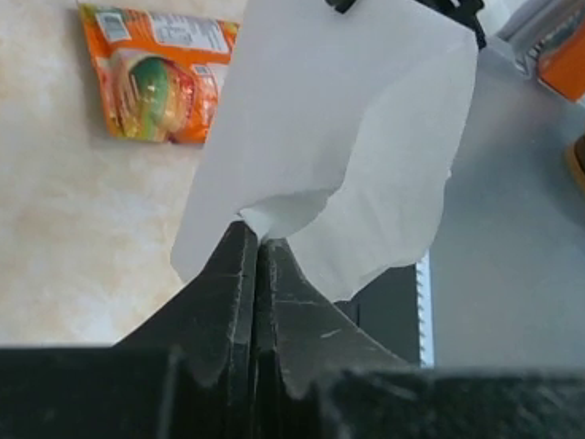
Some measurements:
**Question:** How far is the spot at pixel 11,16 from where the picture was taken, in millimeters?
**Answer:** It's roughly 409 millimeters from the lens.

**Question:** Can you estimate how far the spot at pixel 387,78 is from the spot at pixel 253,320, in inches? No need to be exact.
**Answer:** Around 3 inches, point to point.

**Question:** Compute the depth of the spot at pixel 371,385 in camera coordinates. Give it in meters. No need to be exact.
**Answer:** About 0.03 meters from the camera.

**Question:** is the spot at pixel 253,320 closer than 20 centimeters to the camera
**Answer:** Yes.

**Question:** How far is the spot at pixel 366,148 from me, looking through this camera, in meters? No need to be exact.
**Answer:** The spot at pixel 366,148 sits about 0.14 meters away.

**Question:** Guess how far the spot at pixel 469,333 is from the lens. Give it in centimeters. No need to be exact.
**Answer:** Estimated at 50 centimeters.

